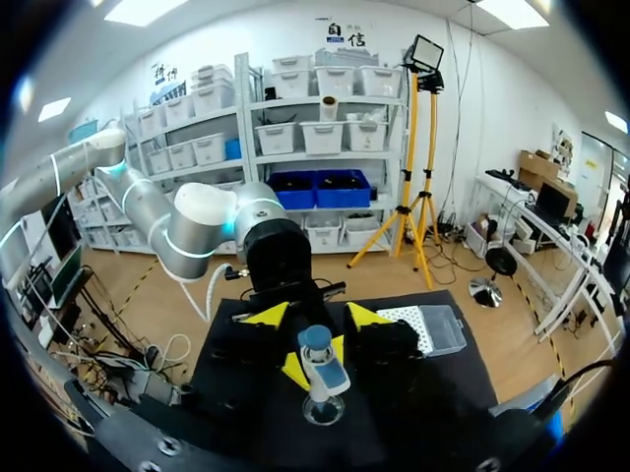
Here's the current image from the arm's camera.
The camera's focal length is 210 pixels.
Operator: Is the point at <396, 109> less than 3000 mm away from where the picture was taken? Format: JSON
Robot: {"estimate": true}
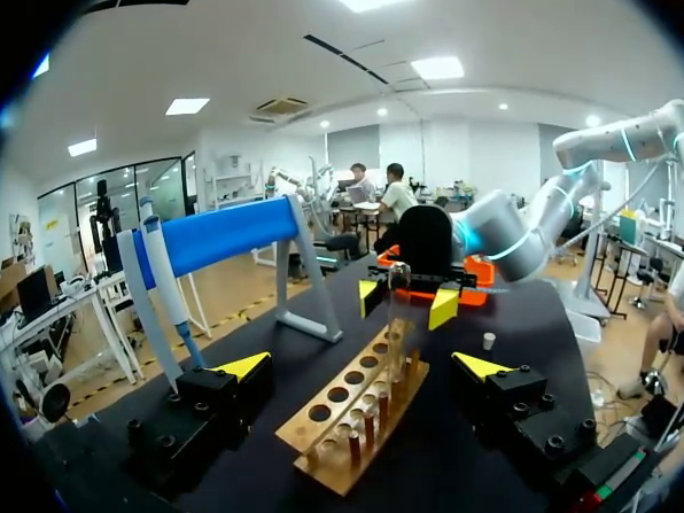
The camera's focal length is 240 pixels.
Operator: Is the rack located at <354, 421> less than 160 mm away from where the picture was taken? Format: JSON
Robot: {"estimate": false}
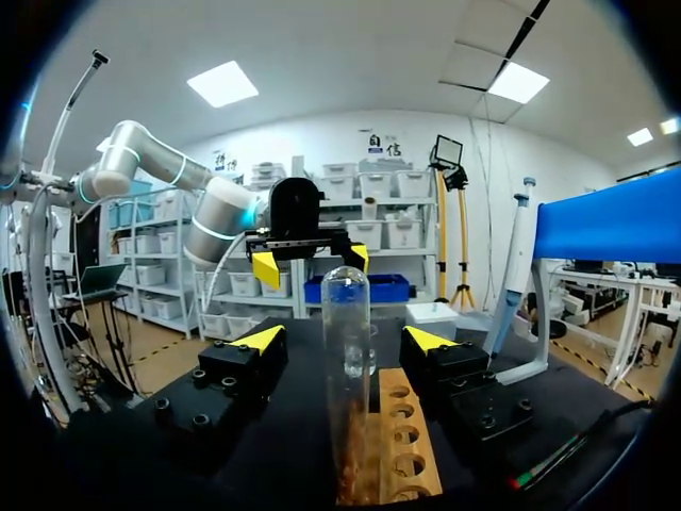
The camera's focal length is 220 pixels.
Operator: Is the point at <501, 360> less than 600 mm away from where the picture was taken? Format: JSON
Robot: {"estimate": true}
